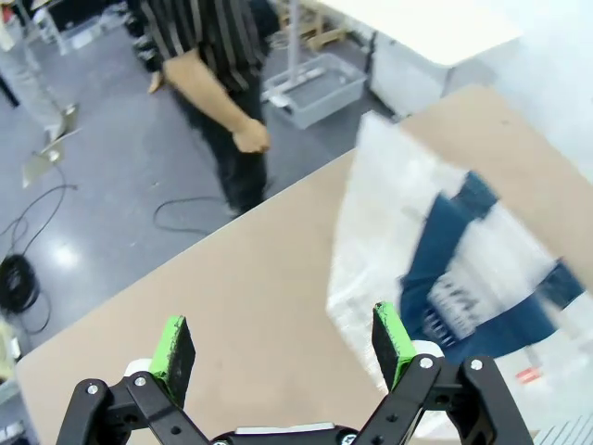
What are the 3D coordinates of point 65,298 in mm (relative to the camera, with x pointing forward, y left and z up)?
(1476, 1287, -315)

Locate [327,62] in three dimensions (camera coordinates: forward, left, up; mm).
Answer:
(2114, -168, 1235)

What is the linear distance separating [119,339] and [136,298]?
0.074 meters

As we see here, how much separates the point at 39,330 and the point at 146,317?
1545mm

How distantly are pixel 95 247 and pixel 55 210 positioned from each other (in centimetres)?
53.0

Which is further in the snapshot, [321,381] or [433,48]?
[433,48]

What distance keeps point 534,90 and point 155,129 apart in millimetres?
2200

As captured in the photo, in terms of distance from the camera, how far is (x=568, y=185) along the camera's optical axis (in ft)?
1.874

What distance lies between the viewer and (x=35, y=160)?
2.015 m

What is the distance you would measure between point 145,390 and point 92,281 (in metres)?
1.796

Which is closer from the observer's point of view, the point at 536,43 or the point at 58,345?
the point at 58,345

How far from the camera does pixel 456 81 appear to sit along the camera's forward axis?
1415 mm

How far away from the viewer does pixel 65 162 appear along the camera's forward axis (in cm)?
196.5

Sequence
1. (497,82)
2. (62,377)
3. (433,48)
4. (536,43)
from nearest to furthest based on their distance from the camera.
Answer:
1. (62,377)
2. (433,48)
3. (536,43)
4. (497,82)

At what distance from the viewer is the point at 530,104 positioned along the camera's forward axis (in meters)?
1.094

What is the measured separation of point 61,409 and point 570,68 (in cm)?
168.0

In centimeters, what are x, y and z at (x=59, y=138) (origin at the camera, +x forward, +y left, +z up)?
(210.7, 195.4, 81.0)

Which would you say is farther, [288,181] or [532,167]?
[288,181]

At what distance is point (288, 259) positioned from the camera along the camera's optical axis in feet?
1.706

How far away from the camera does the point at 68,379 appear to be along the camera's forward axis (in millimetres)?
426

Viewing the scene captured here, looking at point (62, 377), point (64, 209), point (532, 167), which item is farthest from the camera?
point (64, 209)

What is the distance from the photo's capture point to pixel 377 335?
0.428 feet

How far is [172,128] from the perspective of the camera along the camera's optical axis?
2.038 meters
